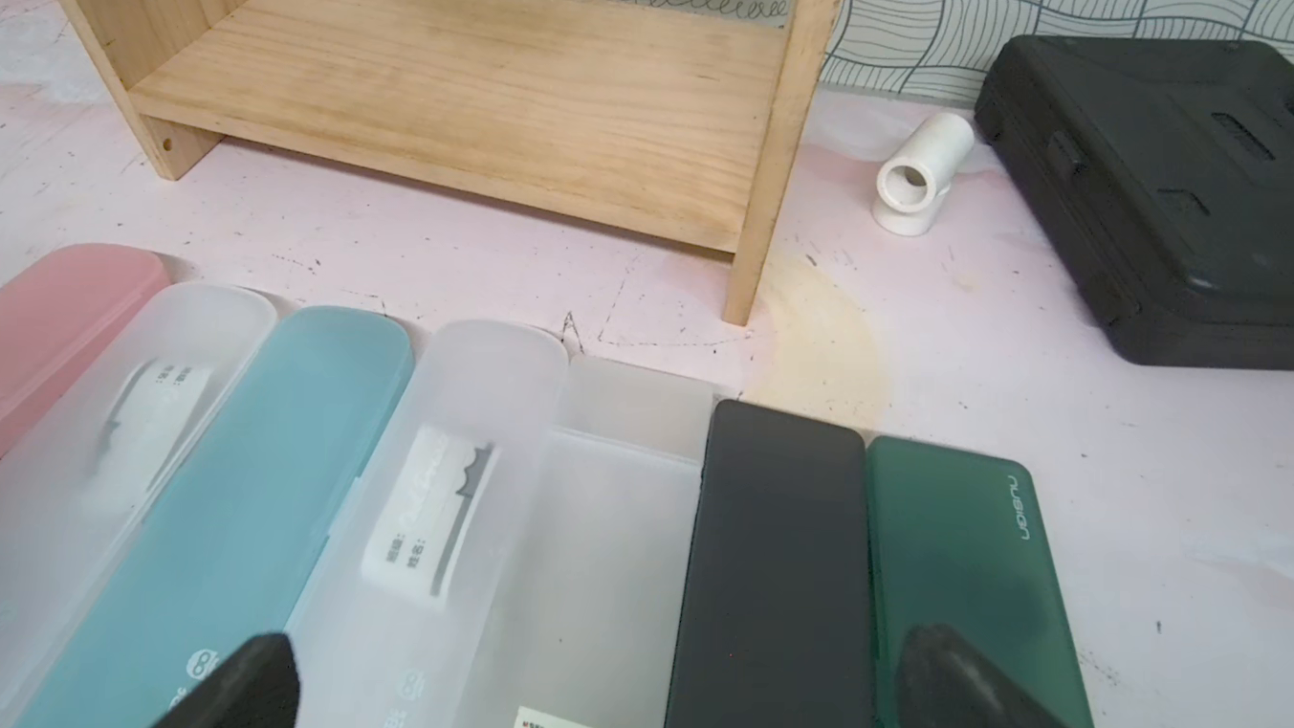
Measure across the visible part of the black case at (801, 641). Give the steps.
Physical size ≈ 7.1 cm
Edges: (677, 641), (870, 641)
Size in the image = 870 − 677 = 193 px
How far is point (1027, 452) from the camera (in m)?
0.318
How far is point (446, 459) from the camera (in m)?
0.291
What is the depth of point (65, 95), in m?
0.497
